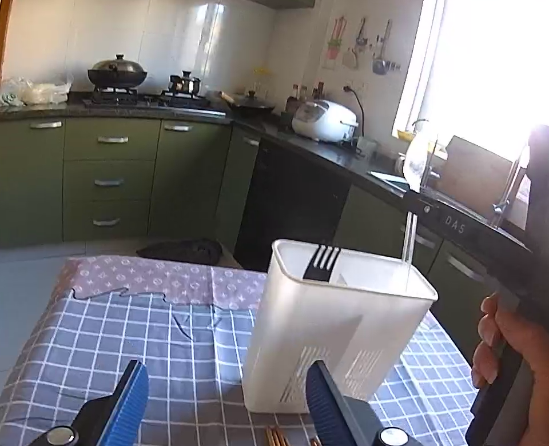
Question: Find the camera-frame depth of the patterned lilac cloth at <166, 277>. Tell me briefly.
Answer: 475 millimetres, roughly.

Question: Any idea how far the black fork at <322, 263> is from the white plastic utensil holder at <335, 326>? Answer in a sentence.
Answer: They're about 61 millimetres apart.

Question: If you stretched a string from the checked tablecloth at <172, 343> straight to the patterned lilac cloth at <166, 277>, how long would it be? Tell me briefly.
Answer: Just about 135 millimetres.

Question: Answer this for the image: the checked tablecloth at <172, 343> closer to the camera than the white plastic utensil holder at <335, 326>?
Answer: No.

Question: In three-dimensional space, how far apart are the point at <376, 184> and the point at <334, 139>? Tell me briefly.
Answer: Roughly 682 millimetres in a straight line.

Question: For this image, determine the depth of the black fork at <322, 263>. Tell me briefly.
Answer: Looks like 305 millimetres.

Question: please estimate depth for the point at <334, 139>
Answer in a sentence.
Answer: It's 1735 millimetres away.

